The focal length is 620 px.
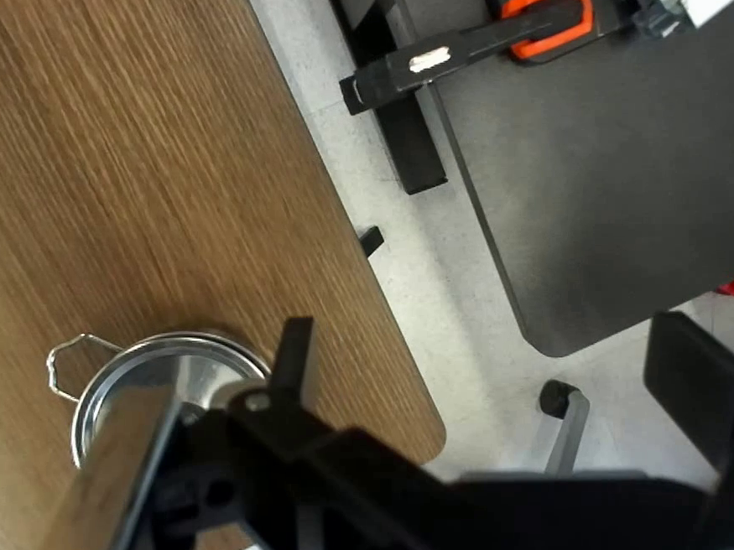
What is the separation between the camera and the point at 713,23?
31.7 centimetres

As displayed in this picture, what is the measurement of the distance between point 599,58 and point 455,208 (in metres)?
0.713

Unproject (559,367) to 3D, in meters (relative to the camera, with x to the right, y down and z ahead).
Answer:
(0.348, 0.167, 1.103)

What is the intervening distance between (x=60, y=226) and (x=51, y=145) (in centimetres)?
3.9

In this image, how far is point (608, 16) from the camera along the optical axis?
307mm

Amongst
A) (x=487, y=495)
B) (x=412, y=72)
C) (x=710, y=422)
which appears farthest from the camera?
(x=412, y=72)

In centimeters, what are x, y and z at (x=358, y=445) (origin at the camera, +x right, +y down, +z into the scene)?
(-0.1, 2.7, 9.6)

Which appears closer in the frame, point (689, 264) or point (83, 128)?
point (83, 128)

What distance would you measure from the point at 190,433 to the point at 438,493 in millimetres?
50

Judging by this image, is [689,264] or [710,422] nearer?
[710,422]

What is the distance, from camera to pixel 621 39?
313 mm

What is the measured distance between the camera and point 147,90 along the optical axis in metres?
0.297

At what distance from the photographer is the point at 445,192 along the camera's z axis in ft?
3.342

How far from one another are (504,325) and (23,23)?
2.984 ft

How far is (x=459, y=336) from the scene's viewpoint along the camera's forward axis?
1069 mm

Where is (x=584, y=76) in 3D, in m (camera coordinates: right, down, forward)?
(0.112, -0.102, 0.314)

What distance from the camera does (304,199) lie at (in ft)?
1.032

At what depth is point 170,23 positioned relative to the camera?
29.2 cm

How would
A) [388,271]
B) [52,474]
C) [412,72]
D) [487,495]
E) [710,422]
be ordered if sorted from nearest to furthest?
[487,495] → [710,422] → [412,72] → [52,474] → [388,271]

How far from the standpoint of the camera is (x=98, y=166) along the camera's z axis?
11.87 inches

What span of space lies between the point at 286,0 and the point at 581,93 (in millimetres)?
730

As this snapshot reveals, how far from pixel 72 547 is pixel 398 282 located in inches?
37.85

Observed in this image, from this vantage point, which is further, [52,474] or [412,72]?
[52,474]
